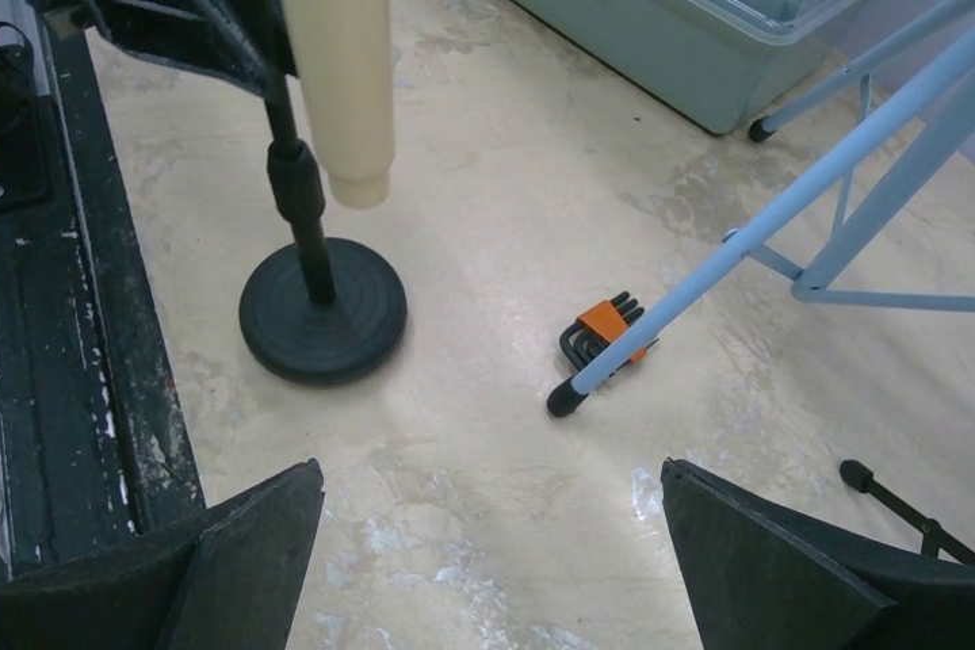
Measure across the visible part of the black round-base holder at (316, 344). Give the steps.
True span ≈ 10.7 cm
Opposite edges: (241, 325), (405, 300)
Apparent span = √((405 - 241)² + (325 - 300)²) = 166 px
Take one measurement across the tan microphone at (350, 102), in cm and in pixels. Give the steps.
True span ≈ 3.1 cm
Opposite edges: (305, 105), (392, 101)
Apparent span = √((392 - 305)² + (105 - 101)²) = 87 px
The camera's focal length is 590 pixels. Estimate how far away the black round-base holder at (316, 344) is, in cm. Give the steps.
Distance = focal length · true span / apparent span = 590 · 10.7 / 166 = 38.0 cm
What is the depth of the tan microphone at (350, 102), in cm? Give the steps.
Distance = focal length · true span / apparent span = 590 · 3.1 / 87 = 21.0 cm
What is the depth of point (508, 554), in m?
0.346
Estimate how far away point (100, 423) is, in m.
0.368
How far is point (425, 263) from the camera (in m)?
0.448
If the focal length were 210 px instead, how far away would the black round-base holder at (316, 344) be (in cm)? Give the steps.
Distance = focal length · true span / apparent span = 210 · 10.7 / 166 = 13.5 cm
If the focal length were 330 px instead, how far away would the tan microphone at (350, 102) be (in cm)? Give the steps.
Distance = focal length · true span / apparent span = 330 · 3.1 / 87 = 11.8 cm
